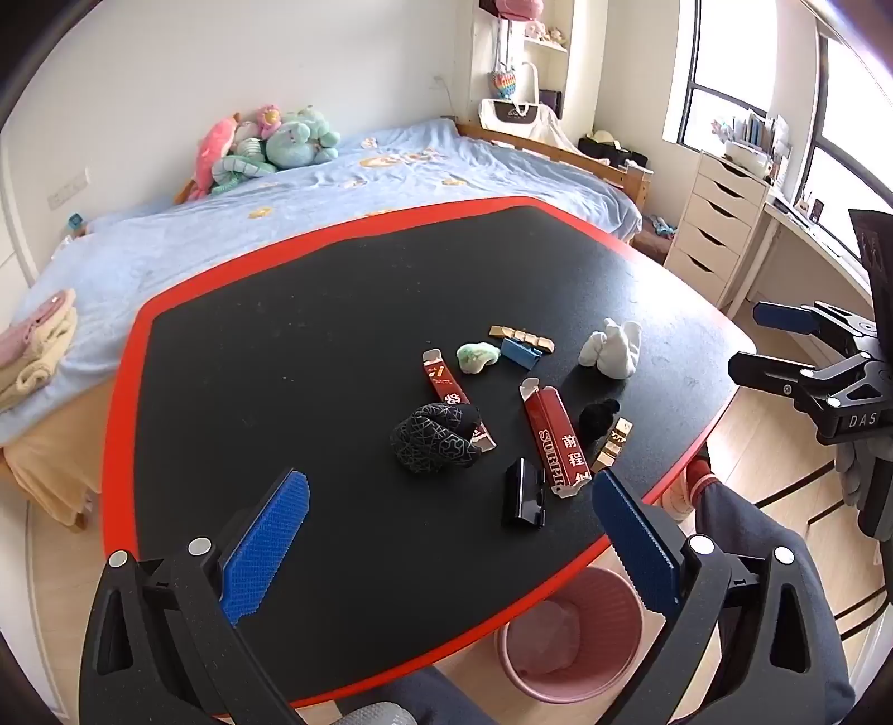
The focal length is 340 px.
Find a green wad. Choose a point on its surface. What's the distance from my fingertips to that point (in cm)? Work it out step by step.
Where the fingertips would meet: at (450, 467), depth ≈ 13.1 cm
Green wad: at (478, 357), depth ≈ 26.6 cm
Ahead = object depth − fingertip depth = 26.6 − 13.1 = 13.5 cm
Right of the fingertips ≈ 2.1 cm
Down from the fingertips ≈ -5.0 cm
Total distance = √(ahead² + right² + down²) = √(13.5² + 2.1² + (-5.0)²) = 14.5 cm
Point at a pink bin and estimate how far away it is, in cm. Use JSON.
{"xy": [570, 636], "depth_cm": 46.1}
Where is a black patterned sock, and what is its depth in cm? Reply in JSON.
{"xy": [436, 438], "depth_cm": 18.4}
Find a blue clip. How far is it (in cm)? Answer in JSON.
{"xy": [519, 352], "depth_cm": 28.2}
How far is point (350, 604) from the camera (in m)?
0.156
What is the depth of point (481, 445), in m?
0.222
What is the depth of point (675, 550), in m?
0.064
